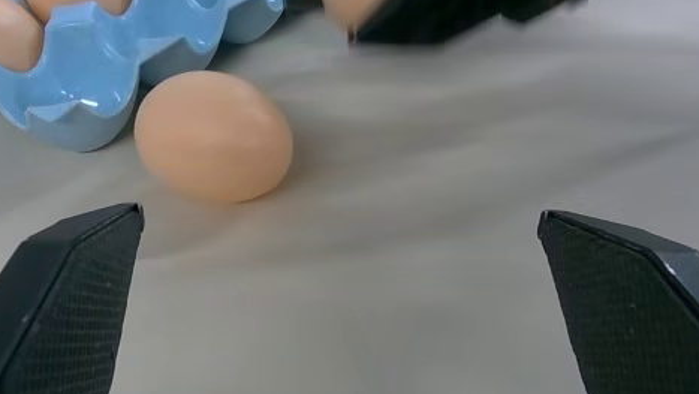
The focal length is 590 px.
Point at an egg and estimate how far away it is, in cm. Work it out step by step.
Pixel: (213, 135)
Edge pixels: (137, 121), (292, 152)
Apparent size = sqrt((292 - 137)^2 + (152 - 121)^2) = 158 px
True size: about 4.8 cm
Depth = focal length * true size / apparent size = 590 * 4.8 / 158 = 17.9 cm
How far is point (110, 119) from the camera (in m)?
0.195
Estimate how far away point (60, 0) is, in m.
0.230
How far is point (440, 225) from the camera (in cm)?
18.1
